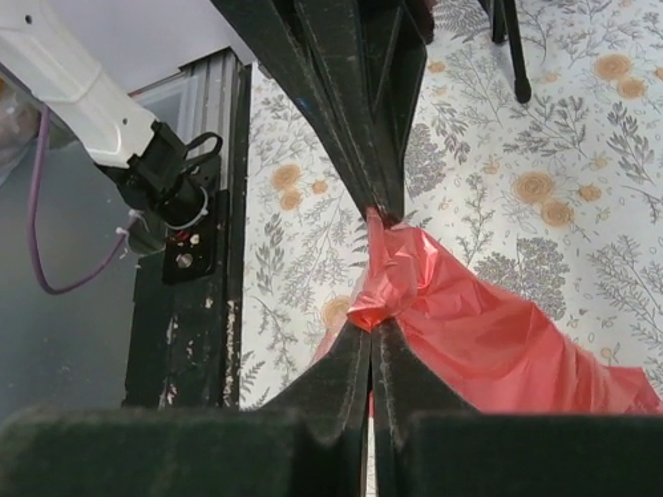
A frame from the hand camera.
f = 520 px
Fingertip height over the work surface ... 33 centimeters
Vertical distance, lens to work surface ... 46 centimeters
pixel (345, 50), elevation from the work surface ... 36 centimeters
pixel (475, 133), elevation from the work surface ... 0 centimeters
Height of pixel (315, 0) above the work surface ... 37 centimeters
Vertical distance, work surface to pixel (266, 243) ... 0 centimeters
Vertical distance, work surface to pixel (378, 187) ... 33 centimeters
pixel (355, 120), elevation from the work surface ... 34 centimeters
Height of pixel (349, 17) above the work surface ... 37 centimeters
